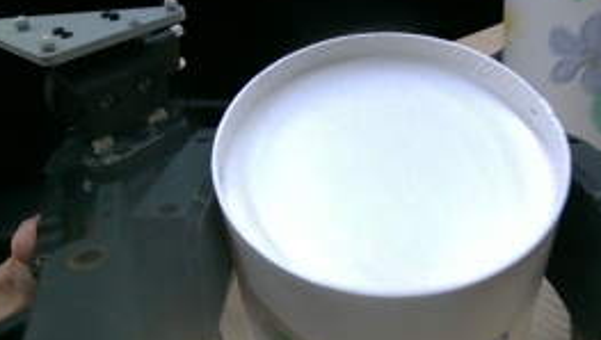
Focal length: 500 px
Prompt: How much further away from here is point x=586, y=76 than point x=533, y=247?
Response: 0.063m

Prompt: How much further away from here is point x=85, y=133 than point x=433, y=135?
Response: 0.137m

Prompt: How much further away from here is point x=165, y=71 than point x=501, y=306?
Response: 0.163m

Prompt: Can you measure point x=165, y=71 to point x=85, y=133?
Response: 0.043m

